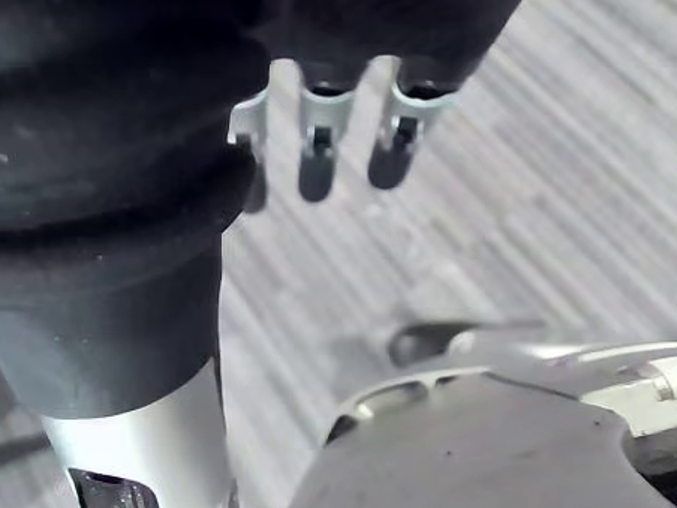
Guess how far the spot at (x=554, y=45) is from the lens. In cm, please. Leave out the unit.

65.6

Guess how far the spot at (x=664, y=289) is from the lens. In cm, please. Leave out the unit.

59.1

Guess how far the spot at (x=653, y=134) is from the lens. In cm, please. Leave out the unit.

62.0

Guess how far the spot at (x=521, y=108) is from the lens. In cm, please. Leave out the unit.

65.0

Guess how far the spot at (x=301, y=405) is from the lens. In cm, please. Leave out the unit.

63.6

